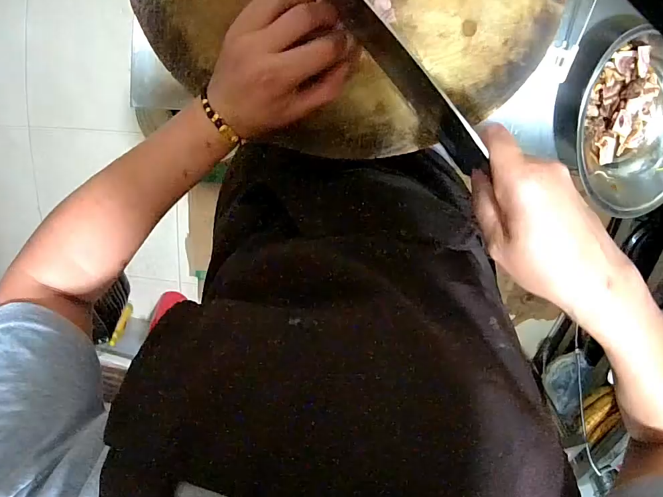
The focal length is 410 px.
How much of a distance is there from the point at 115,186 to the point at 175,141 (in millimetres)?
59

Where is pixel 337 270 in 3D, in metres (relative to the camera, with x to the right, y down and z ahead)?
(0.004, 0.014, 0.267)

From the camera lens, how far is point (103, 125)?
1.294 meters

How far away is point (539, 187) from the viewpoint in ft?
0.666

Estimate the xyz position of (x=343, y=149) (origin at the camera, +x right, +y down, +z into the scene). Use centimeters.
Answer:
(1.1, -9.2, 37.8)

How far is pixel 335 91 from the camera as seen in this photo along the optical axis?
295 millimetres

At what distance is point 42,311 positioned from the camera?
22.9 centimetres

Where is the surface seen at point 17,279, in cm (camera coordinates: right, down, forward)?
(-22.7, 2.8, 23.5)

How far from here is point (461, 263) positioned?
285mm

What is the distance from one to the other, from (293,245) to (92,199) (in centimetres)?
15.9

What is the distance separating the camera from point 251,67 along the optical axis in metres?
0.261

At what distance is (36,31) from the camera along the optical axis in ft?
3.123

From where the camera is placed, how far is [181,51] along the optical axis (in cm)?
30.7

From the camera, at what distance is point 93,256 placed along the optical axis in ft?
0.890
